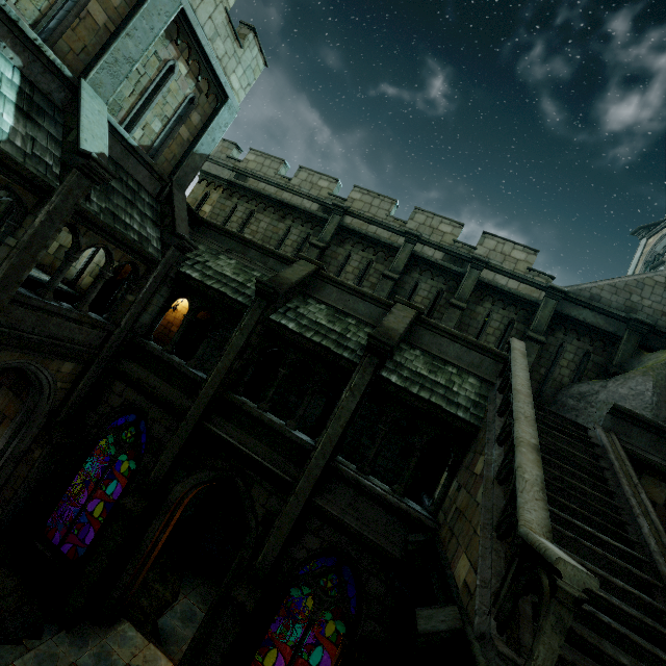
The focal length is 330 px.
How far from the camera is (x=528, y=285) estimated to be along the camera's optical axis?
12.7 meters

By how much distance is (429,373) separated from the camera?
9.00m

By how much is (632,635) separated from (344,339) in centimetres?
724

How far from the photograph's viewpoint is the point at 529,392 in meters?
6.87

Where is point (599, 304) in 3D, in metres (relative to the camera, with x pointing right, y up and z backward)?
(9.59, 1.03, -11.97)

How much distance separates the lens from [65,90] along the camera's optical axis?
743 centimetres

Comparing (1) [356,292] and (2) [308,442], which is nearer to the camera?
(2) [308,442]

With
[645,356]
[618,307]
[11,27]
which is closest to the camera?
[11,27]

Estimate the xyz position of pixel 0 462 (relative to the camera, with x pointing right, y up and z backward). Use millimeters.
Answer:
(-8760, -3413, -8773)

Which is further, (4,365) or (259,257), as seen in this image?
(259,257)

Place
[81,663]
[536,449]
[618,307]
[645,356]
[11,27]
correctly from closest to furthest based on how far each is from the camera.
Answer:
[536,449]
[11,27]
[81,663]
[645,356]
[618,307]

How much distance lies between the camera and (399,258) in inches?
545

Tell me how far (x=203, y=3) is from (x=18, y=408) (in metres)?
12.6

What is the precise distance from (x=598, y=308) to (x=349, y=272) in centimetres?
936

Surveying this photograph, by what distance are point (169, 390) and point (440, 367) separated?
764cm

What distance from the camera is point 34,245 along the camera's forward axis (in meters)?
6.90

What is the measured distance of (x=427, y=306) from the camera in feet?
44.0

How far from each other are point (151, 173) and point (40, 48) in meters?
3.40

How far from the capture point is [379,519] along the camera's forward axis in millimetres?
7672

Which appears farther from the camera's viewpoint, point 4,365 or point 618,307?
point 618,307

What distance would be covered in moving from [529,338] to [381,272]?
241 inches

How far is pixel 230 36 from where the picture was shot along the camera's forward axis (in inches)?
400

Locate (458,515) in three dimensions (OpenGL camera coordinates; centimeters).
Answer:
(240, -350, -638)
